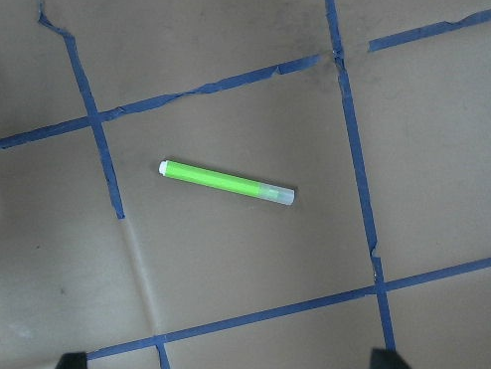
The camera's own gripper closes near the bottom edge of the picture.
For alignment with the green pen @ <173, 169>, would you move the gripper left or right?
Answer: Left
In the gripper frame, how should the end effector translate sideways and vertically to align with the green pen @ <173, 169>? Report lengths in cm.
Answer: 3.1cm to the left, 5.6cm up
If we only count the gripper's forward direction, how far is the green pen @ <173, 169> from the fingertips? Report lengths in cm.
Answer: Around 28.7cm
